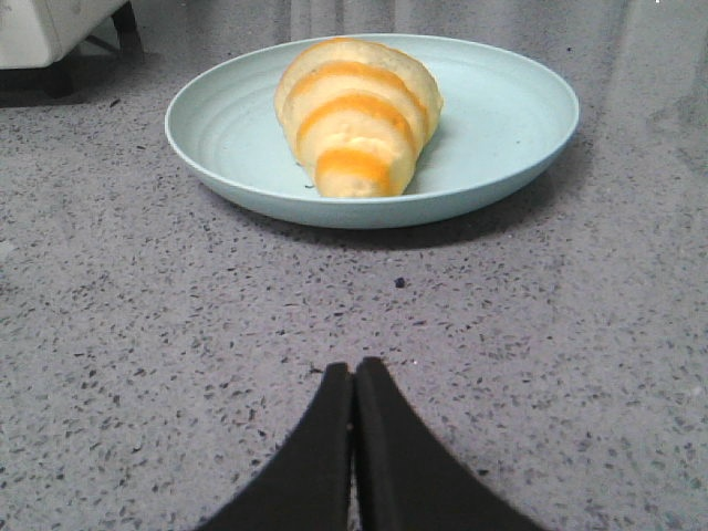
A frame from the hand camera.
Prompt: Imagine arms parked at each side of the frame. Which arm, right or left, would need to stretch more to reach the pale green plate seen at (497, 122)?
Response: left

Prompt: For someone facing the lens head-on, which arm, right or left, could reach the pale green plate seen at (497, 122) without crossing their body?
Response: left

